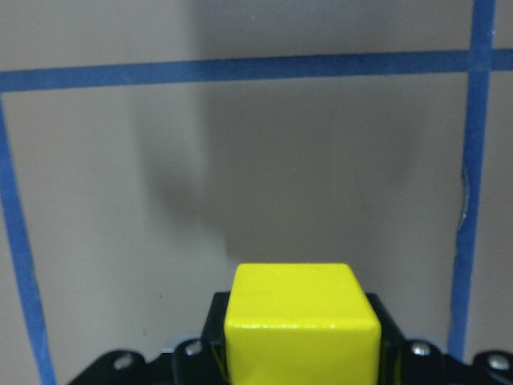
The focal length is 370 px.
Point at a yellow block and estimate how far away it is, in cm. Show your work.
Location: (301, 324)
Edge pixels: (224, 324), (379, 324)
Size in the image = 379 - 224 = 155 px
Actual size: about 4.9 cm
Depth = focal length * actual size / size in the image = 370 * 4.9 / 155 = 11.7 cm
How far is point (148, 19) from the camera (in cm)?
17.1
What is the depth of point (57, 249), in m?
0.197
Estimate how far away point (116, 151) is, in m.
0.185
